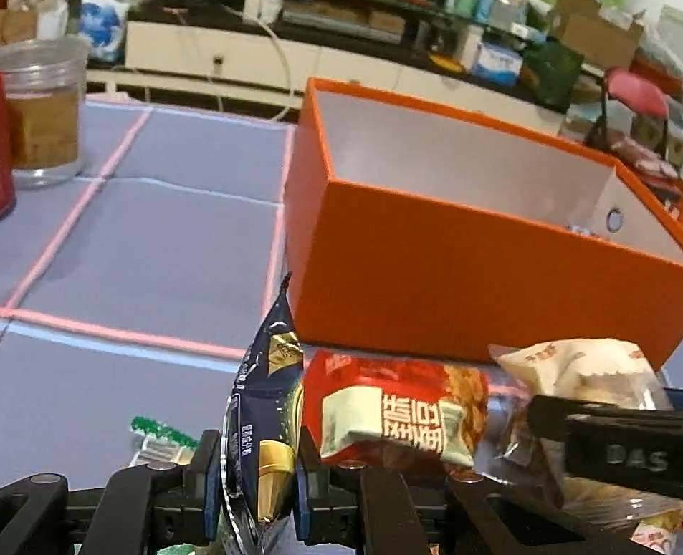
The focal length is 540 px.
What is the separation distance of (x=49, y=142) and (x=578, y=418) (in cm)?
38.3

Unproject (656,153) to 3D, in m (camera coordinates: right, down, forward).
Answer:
(1.030, -0.410, 1.483)

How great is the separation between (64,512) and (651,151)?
181.5 centimetres

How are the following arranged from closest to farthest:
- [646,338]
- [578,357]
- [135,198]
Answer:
1. [578,357]
2. [646,338]
3. [135,198]

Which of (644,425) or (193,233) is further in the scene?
(193,233)

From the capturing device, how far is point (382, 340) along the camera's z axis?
307mm

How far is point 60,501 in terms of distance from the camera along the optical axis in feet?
0.26

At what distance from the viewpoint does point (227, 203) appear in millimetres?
405

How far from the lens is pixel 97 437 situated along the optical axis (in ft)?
0.72

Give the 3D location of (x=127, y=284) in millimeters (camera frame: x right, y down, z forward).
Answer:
(-129, 3, 308)

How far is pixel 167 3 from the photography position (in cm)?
145.8

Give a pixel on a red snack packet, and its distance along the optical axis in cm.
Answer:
(392, 412), 23.5 cm

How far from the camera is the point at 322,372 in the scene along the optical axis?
0.866 feet

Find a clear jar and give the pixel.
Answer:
[44, 106]

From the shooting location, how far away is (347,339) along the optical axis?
0.999 feet

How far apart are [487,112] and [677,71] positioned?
0.81m

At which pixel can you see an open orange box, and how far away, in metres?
[464,269], 0.278 metres

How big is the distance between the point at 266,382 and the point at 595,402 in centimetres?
15.2

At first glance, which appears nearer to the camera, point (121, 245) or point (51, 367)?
point (51, 367)

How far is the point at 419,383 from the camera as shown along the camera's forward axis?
0.25m
